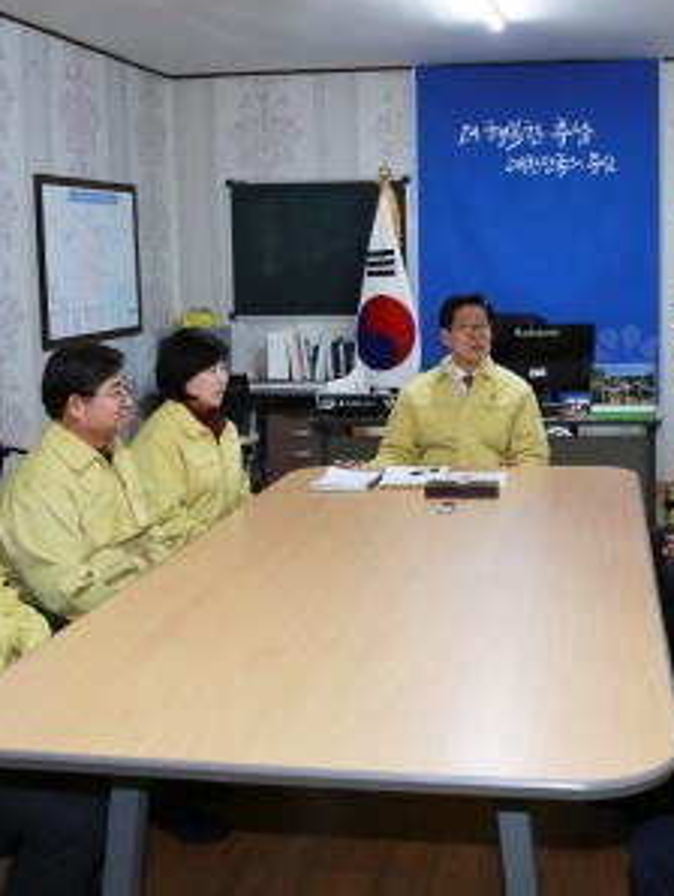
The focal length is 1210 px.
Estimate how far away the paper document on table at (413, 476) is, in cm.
393.1
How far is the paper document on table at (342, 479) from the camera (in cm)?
391.8
